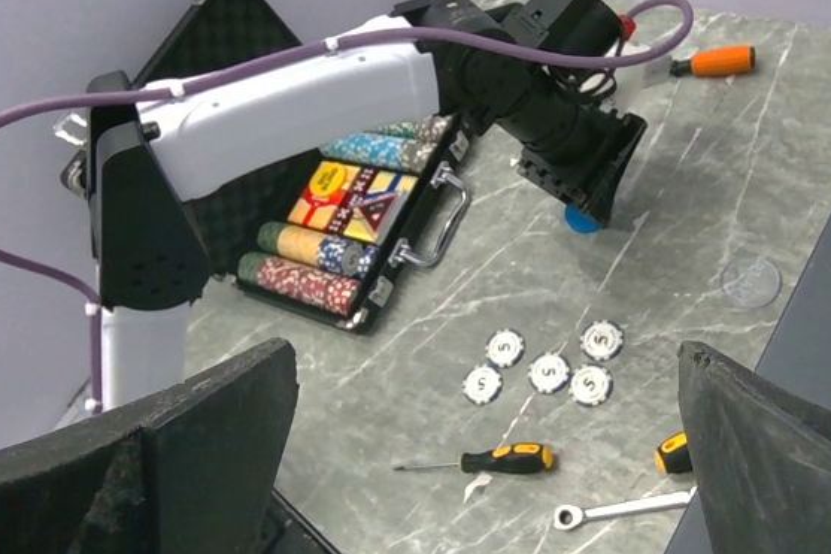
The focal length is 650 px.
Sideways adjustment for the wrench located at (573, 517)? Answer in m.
Right by 0.059 m
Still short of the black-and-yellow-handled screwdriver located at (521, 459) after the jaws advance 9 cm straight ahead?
Yes
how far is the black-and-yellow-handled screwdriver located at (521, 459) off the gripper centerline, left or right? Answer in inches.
Right by 0.6 in
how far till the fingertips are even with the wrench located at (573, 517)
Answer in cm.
About 10.4 cm
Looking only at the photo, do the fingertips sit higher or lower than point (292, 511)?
Higher
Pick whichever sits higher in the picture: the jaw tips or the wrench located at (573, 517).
The jaw tips
